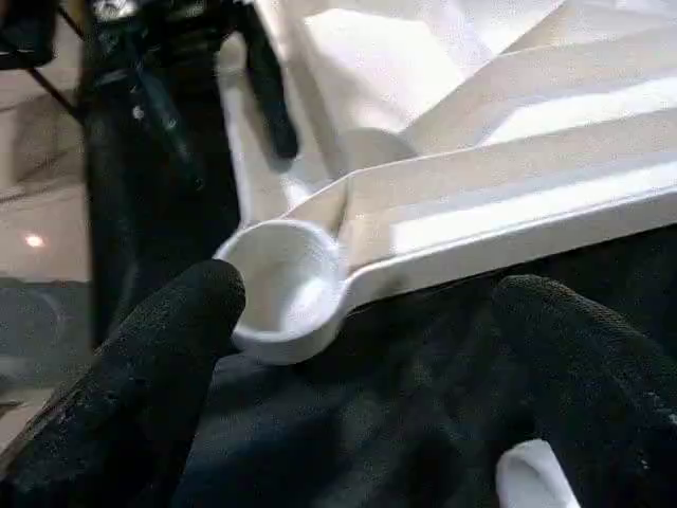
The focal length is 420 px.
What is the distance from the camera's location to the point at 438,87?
0.274 meters

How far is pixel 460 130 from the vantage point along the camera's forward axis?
9.90 inches

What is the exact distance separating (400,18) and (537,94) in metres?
0.121

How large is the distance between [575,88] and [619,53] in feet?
0.159

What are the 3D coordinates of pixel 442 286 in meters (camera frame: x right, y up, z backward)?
(0.050, -0.014, -0.203)

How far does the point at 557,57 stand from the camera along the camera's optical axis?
0.278m

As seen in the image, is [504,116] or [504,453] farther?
[504,116]

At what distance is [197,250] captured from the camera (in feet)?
0.691

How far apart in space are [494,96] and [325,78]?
0.360ft

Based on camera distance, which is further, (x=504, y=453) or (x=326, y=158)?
(x=326, y=158)

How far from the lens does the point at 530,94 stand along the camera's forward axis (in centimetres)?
27.4

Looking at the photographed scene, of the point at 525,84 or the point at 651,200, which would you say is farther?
the point at 525,84

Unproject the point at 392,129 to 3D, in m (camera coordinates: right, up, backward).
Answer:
(0.032, 0.075, -0.248)

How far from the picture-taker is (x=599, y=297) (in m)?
0.203

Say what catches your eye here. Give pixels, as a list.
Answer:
- corner socket [280, 287]

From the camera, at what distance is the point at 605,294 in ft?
0.668

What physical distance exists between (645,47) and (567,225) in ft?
0.663

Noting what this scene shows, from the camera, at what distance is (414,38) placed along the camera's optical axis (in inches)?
11.98
